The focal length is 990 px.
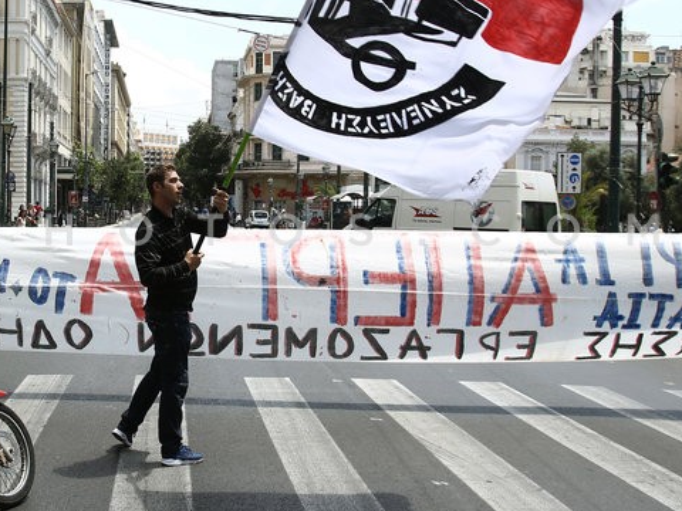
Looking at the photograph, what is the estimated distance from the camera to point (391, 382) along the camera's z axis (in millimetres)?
9823

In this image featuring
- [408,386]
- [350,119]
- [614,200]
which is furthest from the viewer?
[614,200]

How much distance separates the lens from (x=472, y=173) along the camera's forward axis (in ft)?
16.5

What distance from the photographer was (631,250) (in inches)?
342

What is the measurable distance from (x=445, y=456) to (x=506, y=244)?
91.1 inches

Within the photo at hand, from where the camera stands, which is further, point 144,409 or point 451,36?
point 144,409

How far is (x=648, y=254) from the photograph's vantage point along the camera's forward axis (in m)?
8.70

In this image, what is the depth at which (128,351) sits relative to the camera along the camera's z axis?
7901 mm

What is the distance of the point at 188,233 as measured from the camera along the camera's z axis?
627 centimetres

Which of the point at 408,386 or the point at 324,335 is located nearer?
the point at 324,335

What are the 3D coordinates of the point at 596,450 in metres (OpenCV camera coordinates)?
(1.77, 1.37, 7.36)

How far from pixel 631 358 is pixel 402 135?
4.33 metres

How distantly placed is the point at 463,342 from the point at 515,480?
6.61 feet

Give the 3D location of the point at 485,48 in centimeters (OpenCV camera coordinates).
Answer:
(72, -105, 514)

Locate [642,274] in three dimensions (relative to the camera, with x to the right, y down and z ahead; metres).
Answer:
(2.46, 0.15, 8.62)

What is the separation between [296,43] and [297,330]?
134 inches

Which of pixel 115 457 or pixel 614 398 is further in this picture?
pixel 614 398

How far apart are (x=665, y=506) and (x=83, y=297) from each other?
14.7 ft

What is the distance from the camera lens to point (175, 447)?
630 cm

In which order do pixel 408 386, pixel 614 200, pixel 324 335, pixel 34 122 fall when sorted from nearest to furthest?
pixel 324 335 < pixel 408 386 < pixel 614 200 < pixel 34 122

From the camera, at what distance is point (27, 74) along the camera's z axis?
218 ft

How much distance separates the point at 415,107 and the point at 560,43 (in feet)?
2.55

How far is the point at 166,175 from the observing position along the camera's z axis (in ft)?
20.4
